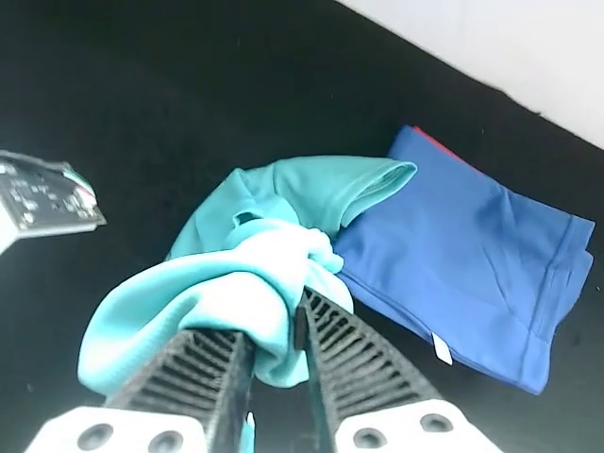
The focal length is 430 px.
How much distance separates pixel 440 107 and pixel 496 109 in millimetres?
61

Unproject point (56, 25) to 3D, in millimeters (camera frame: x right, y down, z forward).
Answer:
(-198, -161, 352)

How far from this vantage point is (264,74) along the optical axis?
14.98 inches

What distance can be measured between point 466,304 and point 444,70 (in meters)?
0.24

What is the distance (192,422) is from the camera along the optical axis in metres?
0.08

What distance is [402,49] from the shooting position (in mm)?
421

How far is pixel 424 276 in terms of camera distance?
31.6 centimetres

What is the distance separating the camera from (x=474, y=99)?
0.42 m

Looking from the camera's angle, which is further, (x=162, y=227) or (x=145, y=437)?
(x=162, y=227)

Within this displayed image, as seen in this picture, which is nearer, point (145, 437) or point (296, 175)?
point (145, 437)

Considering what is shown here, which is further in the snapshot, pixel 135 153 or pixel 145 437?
pixel 135 153

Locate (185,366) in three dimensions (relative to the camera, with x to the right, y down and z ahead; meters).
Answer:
(-0.024, 0.032, 0.093)

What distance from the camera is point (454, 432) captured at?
0.245ft

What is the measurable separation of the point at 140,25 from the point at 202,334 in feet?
1.14

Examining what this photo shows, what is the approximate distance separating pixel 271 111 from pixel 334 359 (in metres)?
0.30

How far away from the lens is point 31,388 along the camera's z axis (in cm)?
27.6

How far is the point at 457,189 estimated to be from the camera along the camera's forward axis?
356 millimetres

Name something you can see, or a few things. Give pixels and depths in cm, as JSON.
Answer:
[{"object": "folded blue shirt", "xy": [472, 274], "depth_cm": 33.1}, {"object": "teal shirt", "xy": [255, 274], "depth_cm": 12.3}]
